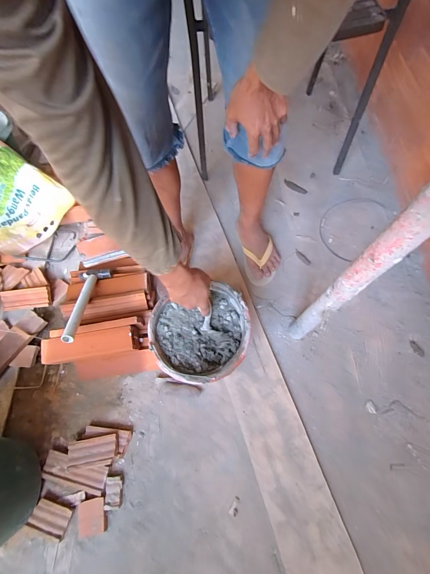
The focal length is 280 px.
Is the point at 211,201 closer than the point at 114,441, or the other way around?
the point at 114,441

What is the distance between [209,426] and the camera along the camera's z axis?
0.707 m

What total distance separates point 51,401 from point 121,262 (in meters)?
0.428

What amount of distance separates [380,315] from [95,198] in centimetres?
80.0

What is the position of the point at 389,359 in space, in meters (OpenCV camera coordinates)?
(0.475, 0.198, 0.749)

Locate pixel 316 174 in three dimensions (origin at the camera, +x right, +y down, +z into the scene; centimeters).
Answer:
(37.4, -41.4, 101.9)

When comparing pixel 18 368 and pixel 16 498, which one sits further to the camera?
pixel 18 368

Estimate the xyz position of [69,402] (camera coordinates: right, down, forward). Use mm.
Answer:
(-388, 308, 737)

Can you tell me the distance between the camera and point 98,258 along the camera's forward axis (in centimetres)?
86.9

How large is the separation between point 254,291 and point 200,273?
351 millimetres

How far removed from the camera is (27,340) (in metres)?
0.778

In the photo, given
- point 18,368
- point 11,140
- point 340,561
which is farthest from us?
point 11,140

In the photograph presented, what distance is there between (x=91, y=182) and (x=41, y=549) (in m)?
0.806

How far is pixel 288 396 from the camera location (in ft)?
2.335

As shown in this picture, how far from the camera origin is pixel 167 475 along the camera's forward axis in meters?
0.663

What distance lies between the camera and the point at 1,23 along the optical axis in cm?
17.7

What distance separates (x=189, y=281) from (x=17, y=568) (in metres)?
0.751

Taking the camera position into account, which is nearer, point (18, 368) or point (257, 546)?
point (257, 546)

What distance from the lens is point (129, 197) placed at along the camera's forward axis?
1.112 ft

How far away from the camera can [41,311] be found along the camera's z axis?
2.779 feet

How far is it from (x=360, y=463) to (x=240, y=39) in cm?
88.7

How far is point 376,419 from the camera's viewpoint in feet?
2.258

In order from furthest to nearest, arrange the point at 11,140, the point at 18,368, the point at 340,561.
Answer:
the point at 11,140 → the point at 18,368 → the point at 340,561
